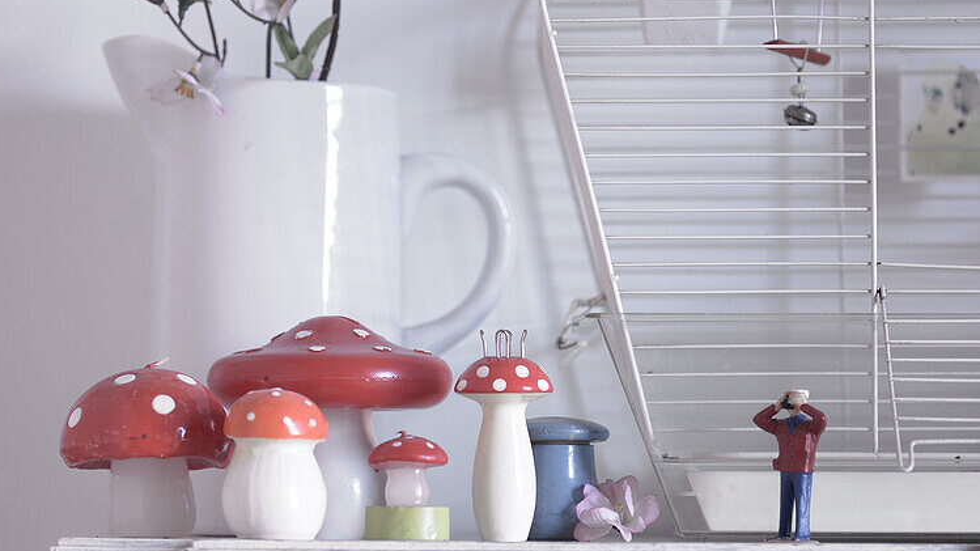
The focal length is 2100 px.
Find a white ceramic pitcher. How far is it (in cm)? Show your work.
Pixel: (288, 208)
Endpoints: (118, 90), (499, 292)
Span in pixels = √((499 − 118)² + (292 − 90)²) = 431 px
True span ≈ 26.4 cm
Distance = focal length × true span ÷ span in pixels = 2100 × 26.4 ÷ 431 = 128.6 cm
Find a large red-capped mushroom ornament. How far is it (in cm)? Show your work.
Pixel: (343, 398)
Endpoints: (291, 329), (377, 501)
Span in pixels = √((377 − 291)² + (501 − 329)²) = 192 px
True span ≈ 10.9 cm
Distance = focal length × true span ÷ span in pixels = 2100 × 10.9 ÷ 192 = 119.2 cm
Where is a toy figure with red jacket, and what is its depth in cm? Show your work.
Pixel: (794, 457)
Endpoints: (792, 389), (797, 541)
Span in pixels = √((797 − 792)² + (541 − 389)²) = 152 px
True span ≈ 8.4 cm
Distance = focal length × true span ÷ span in pixels = 2100 × 8.4 ÷ 152 = 116.1 cm
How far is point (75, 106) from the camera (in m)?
1.466
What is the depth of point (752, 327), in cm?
138.4
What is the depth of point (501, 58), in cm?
144.9
